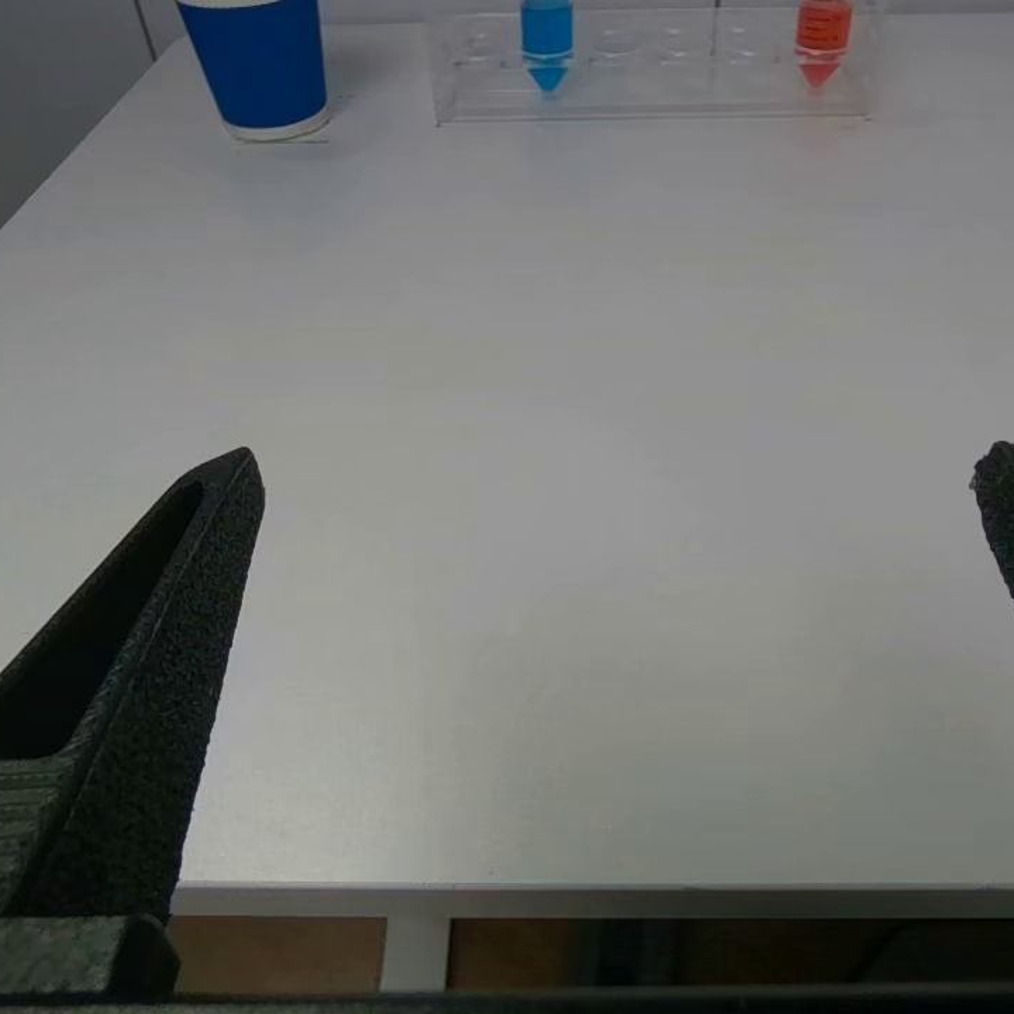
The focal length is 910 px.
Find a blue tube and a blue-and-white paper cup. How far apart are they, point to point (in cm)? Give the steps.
Blue tube: pixel (551, 54), depth ≈ 48.8 cm
Blue-and-white paper cup: pixel (269, 65), depth ≈ 46.2 cm
Difference in the image plane ≈ 14.5 cm
Depth difference = 48.8 − 46.2 = 2.6 cm
Total distance = √(difference in the image plane² + depth difference²) = √(14.5² + 2.6²) = 14.7 cm
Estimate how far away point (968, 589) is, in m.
0.272
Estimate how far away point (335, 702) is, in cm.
25.1
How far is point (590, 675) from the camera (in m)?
0.254
